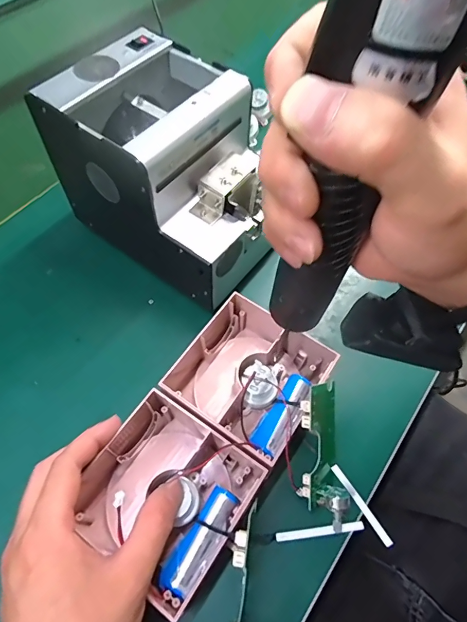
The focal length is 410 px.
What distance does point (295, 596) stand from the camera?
276 mm

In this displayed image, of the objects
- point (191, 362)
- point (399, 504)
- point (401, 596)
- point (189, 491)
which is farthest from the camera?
point (399, 504)

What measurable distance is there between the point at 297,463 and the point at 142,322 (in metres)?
0.18

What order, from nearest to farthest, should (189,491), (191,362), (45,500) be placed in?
(45,500) → (189,491) → (191,362)

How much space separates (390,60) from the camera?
0.11m

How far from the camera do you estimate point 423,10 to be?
101 millimetres

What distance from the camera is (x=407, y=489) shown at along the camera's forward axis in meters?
0.44

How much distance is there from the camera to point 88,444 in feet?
0.85

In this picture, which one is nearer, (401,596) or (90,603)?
(90,603)

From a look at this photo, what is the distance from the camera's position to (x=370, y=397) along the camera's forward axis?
341 millimetres

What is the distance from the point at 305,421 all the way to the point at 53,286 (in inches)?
10.64

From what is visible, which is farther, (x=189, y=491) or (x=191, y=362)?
(x=191, y=362)

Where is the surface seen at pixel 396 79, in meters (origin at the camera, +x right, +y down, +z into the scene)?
(0.046, -0.065, 0.114)

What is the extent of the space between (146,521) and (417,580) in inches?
12.06

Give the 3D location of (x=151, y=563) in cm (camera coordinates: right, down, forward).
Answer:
(-4.6, 14.2, 22.7)

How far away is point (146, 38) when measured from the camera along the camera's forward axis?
1.106 feet

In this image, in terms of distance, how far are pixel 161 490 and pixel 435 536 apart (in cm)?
32.7

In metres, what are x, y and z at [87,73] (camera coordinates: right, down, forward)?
(-0.113, -0.185, 0.314)

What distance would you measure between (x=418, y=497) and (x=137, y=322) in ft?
1.16

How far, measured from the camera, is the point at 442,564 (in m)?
0.41

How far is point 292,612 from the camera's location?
271mm

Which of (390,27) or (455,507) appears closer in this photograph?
(390,27)

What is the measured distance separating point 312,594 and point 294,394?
13.4cm
